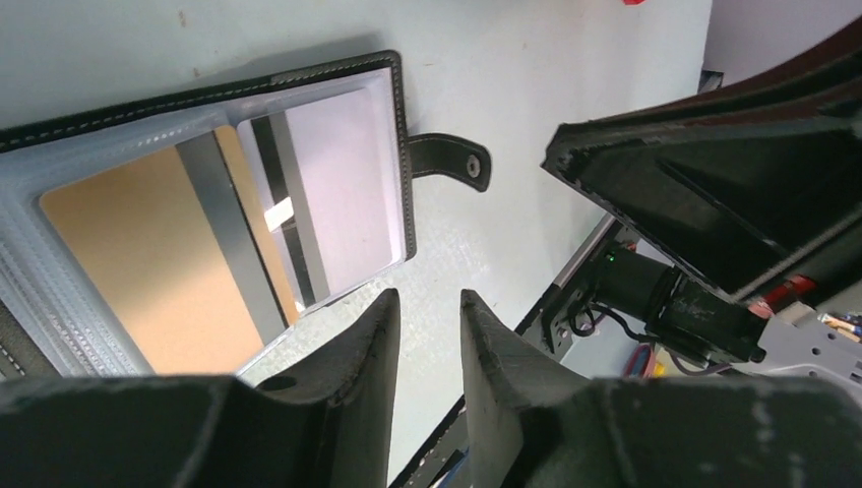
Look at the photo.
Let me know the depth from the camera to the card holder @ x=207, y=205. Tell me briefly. Roughly 14 cm.
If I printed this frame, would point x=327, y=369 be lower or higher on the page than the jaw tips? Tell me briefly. Point x=327, y=369 is lower in the frame.
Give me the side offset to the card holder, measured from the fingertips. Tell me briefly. Just about 7 cm to the left.
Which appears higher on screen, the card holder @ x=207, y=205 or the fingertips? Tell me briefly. The card holder @ x=207, y=205 is higher in the picture.
